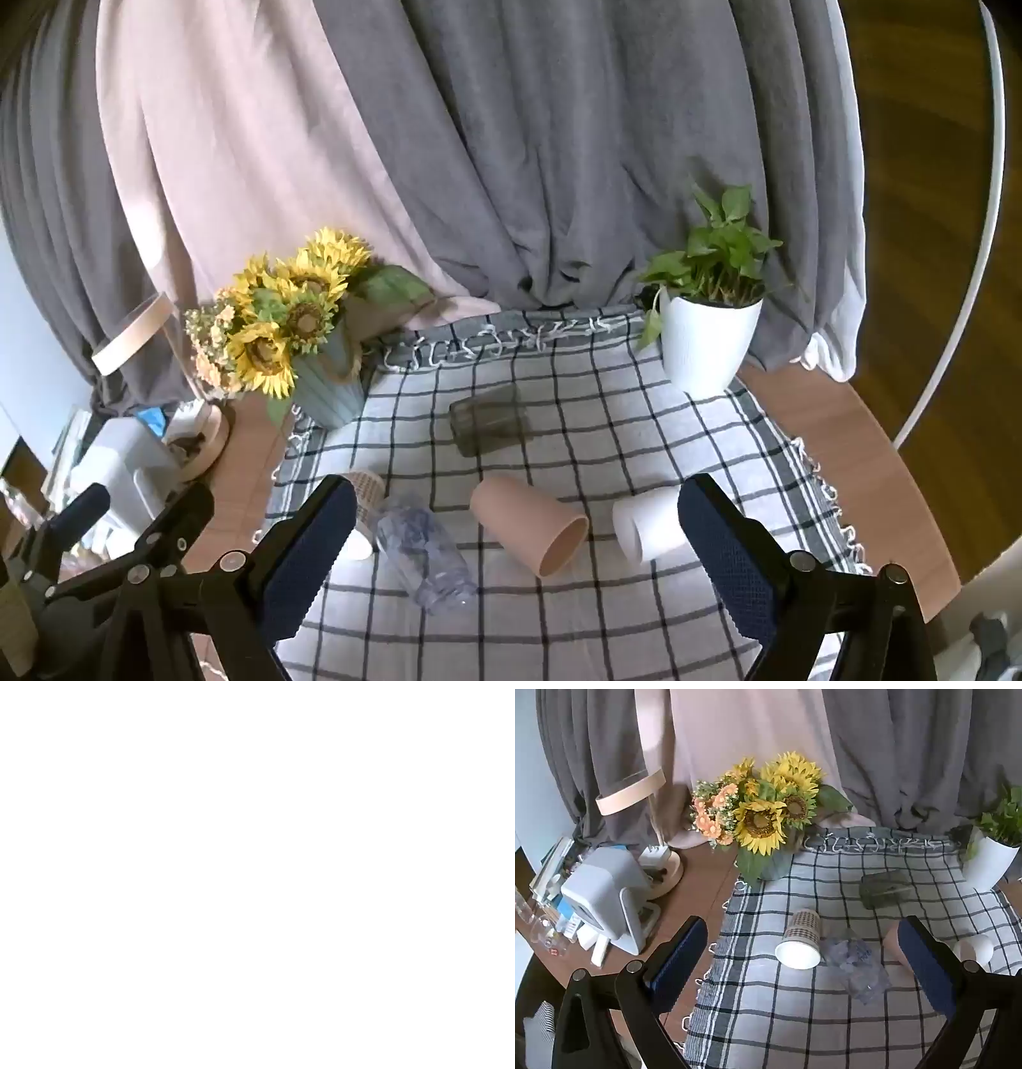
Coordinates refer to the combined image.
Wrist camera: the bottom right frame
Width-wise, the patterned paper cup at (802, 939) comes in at 2.4 inches.
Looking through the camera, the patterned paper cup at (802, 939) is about 13.6 inches away.
